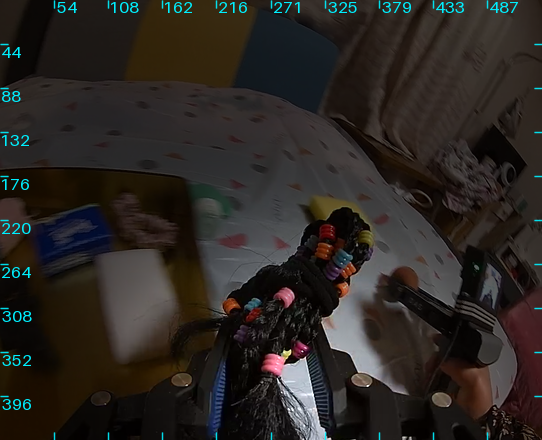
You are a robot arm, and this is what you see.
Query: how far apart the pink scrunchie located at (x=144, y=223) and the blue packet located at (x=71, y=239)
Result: 3.2 in.
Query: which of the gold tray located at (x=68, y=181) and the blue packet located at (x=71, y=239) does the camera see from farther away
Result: The gold tray.
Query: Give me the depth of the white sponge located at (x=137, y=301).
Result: 7.1 in.
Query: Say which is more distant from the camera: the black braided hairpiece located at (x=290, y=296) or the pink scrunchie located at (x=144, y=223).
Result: The pink scrunchie.
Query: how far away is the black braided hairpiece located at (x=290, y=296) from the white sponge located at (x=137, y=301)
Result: 5.4 in.
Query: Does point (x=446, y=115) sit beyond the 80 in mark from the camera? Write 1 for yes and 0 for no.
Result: 0
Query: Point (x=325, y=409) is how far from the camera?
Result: 2.5 in.
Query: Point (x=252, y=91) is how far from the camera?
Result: 33.2 in.
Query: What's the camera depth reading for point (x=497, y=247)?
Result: 81.2 in.
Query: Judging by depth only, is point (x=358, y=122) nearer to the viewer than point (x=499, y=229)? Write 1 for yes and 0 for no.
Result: 1
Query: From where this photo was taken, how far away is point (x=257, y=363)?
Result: 3.3 in.
